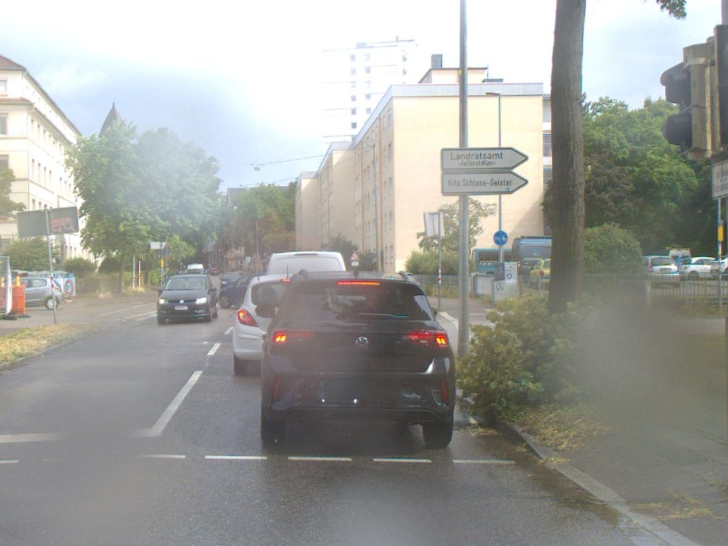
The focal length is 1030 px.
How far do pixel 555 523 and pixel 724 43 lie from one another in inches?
215

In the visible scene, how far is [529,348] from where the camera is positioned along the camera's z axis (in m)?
11.0

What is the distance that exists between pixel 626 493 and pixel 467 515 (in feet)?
5.66

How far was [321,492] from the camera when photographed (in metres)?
8.30

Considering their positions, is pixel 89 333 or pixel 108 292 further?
pixel 108 292

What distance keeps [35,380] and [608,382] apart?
920 cm

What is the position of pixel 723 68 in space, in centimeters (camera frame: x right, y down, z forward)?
(233, -127, 692)

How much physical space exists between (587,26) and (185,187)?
2267 inches

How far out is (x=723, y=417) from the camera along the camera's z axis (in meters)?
10.0

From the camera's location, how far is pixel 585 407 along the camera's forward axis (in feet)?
34.1

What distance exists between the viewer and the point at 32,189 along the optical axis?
255 ft

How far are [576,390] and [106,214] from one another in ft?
191

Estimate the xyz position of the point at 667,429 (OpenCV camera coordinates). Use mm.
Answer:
(2725, 1348, 9535)

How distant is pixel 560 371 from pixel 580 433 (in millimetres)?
1177

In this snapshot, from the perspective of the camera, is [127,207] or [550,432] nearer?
[550,432]

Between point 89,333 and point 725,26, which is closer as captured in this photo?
point 725,26

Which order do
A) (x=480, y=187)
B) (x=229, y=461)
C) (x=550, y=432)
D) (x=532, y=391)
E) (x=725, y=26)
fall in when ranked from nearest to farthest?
(x=725, y=26) → (x=229, y=461) → (x=550, y=432) → (x=532, y=391) → (x=480, y=187)

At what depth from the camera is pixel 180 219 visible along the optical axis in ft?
217

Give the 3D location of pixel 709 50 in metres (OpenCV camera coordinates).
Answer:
(2.34, -1.44, 7.21)

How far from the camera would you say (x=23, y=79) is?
77.6m

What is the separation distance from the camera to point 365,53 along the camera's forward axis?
16731 millimetres

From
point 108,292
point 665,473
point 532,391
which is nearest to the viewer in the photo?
point 665,473

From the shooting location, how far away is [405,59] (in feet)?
55.2
